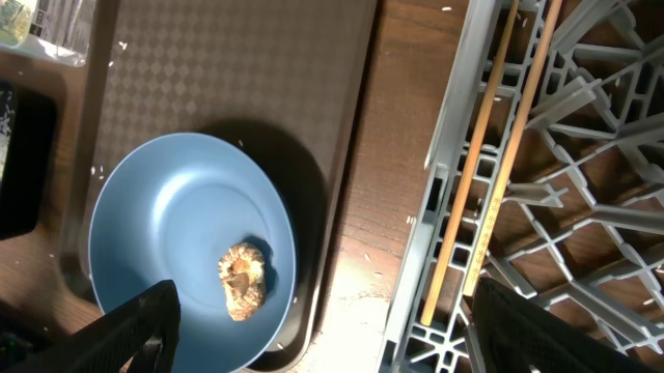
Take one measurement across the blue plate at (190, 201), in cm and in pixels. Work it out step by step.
Physical size ≈ 19.2 cm
Edge pixels: (110, 177), (280, 324)
Size in the image = √((280 - 110)² + (324 - 177)²) = 225 px
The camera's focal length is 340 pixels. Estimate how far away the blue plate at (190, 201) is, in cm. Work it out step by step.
Distance from the camera = focal length × physical size / size in the image = 340 × 19.2 / 225 = 29.0 cm
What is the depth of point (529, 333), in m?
0.066
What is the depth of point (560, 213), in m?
0.236
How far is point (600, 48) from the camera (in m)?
0.221
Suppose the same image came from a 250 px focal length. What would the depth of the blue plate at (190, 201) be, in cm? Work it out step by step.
Distance from the camera = focal length × physical size / size in the image = 250 × 19.2 / 225 = 21.3 cm
